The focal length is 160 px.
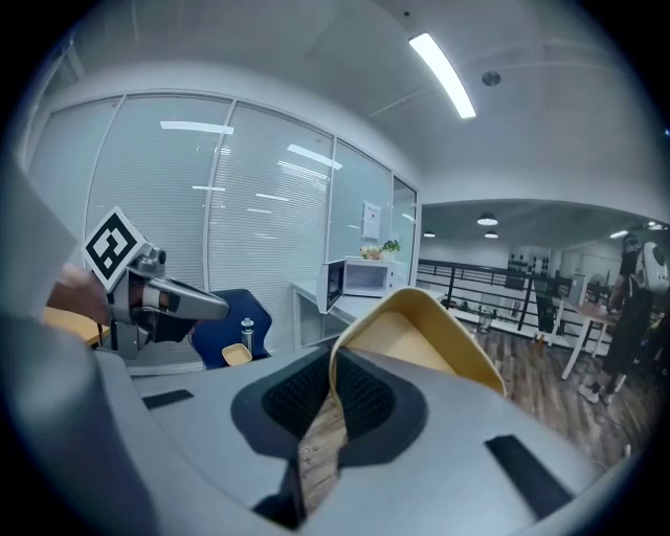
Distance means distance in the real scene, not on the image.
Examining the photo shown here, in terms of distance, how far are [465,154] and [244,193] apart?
3.47 m

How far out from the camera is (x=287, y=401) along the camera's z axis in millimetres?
64

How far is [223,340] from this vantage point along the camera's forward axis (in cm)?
72.6

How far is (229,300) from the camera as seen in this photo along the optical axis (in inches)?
30.43

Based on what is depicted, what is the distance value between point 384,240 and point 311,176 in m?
1.33

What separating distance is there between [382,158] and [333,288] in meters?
2.18

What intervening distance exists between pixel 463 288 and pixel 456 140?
112.48 inches

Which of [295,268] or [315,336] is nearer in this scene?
[295,268]

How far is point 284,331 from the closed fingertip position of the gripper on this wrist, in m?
1.55

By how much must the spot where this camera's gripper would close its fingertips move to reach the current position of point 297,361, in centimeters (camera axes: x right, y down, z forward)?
(-1.6, 0.2, -2.3)

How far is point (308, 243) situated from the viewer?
1.51m

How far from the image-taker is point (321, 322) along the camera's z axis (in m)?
1.73

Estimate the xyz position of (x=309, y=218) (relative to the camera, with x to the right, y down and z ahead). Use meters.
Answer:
(-0.264, -0.479, 1.473)

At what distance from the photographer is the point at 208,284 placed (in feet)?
3.35

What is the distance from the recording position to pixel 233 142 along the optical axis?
953 mm

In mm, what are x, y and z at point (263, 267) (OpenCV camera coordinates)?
(-628, -2, 1276)

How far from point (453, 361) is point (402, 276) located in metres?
0.90

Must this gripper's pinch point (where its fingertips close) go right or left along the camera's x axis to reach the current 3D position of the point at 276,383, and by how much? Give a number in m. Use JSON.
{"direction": "left", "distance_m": 0.020}

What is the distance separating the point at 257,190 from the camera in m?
1.15

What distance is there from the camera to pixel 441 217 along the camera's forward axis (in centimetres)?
344.8

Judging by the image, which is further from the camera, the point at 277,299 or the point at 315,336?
the point at 315,336

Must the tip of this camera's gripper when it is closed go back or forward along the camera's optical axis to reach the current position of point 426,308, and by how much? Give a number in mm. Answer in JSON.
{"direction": "forward", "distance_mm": 26}

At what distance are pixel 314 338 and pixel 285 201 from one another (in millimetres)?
1470

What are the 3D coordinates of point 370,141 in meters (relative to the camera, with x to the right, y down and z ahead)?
(0.462, -1.742, 1.814)

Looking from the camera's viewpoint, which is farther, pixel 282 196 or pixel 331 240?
pixel 331 240

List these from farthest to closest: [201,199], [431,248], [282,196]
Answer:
[431,248], [282,196], [201,199]

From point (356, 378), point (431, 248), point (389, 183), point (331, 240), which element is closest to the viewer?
point (356, 378)
